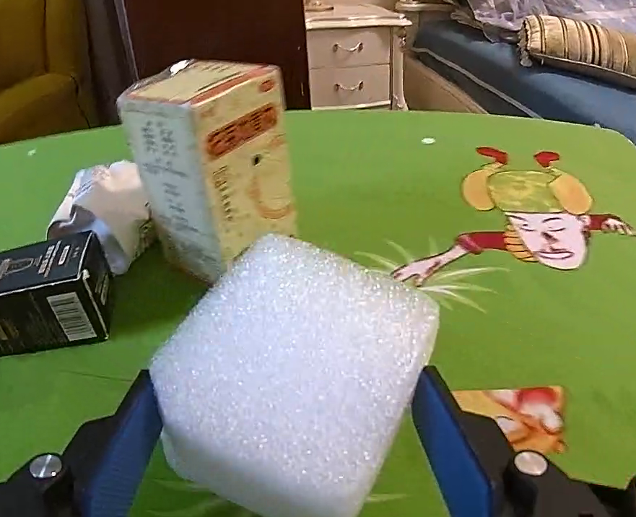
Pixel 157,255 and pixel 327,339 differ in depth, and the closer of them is pixel 327,339.
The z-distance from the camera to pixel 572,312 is 19 centimetres.
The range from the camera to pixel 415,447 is 15 centimetres.
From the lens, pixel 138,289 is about 22 centimetres away.
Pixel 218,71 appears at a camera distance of 18 centimetres.
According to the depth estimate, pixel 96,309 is 18 centimetres from the camera.
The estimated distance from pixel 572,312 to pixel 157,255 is 22 centimetres.
